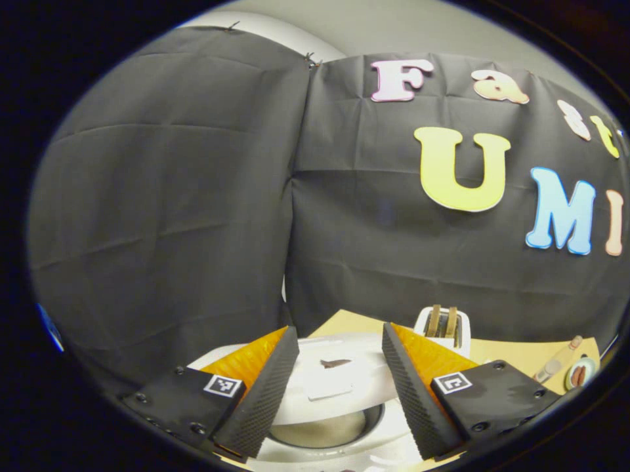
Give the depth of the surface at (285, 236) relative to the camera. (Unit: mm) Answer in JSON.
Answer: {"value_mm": 761}
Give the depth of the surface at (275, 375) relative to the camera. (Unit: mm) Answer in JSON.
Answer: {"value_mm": 92}
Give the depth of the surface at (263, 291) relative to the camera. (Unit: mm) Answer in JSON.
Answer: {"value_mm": 716}
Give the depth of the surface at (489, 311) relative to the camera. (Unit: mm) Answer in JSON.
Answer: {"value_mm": 443}
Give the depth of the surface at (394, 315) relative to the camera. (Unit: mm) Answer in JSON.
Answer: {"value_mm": 620}
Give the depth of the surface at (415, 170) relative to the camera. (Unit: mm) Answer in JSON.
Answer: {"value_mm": 548}
